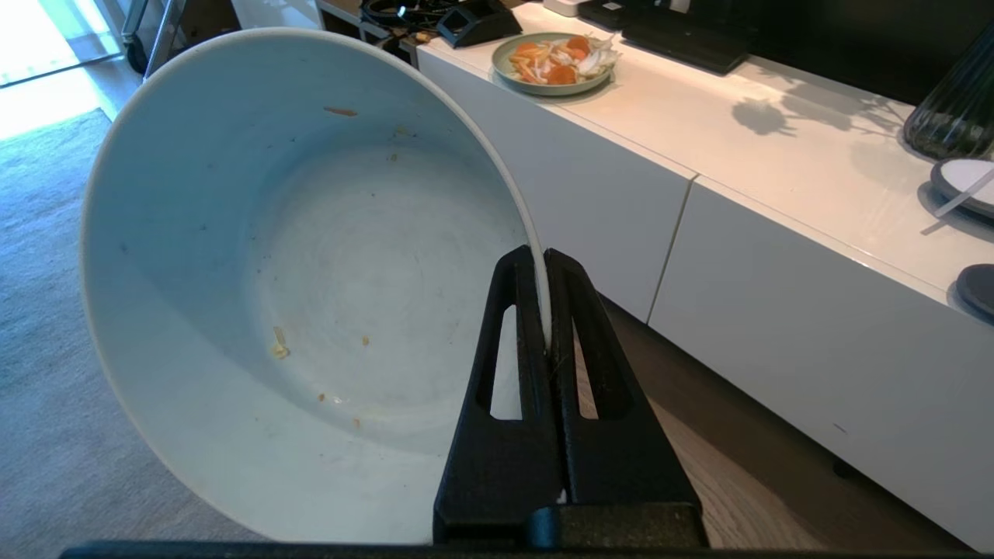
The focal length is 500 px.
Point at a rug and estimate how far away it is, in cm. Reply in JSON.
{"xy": [88, 486], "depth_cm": 78.8}
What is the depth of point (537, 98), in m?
0.760
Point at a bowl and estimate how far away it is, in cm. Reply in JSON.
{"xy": [502, 64], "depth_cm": 80.5}
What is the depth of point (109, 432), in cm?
84.9
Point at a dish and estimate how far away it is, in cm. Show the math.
Pixel: (550, 63)
Opposite edges: (493, 64), (613, 64)
Span in the image = 613 − 493 = 120 px
True span ≈ 19.0 cm
Depth = focal length × true span ÷ span in the image = 500 × 19.0 ÷ 120 = 79.2 cm
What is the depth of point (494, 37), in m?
0.904
